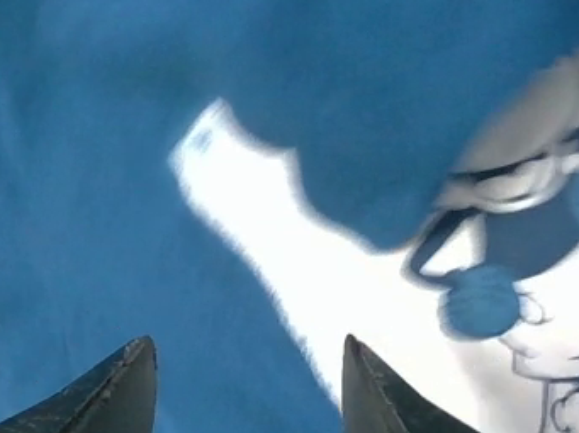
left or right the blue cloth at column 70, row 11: left
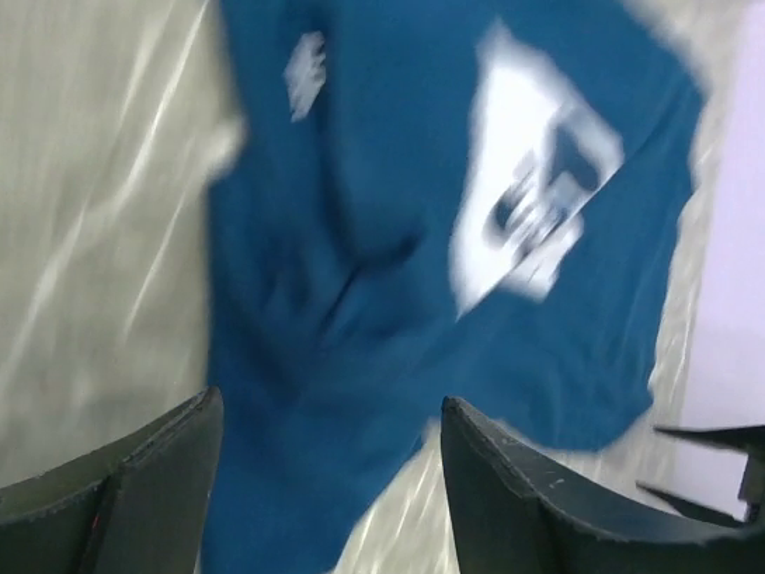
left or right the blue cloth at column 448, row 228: right
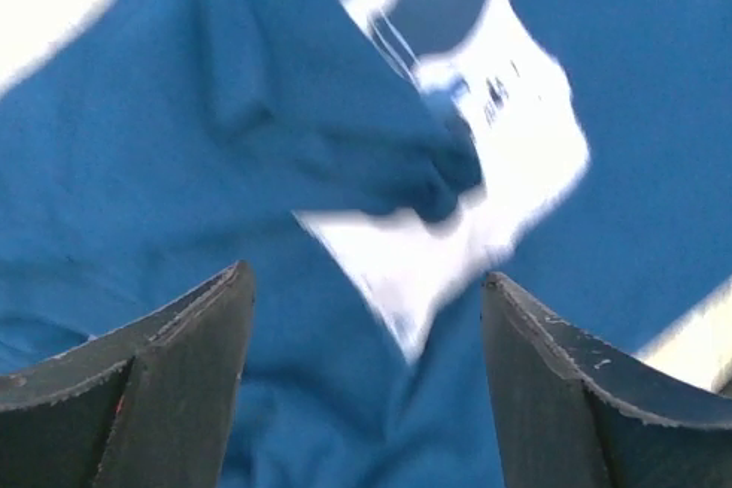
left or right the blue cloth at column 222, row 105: left
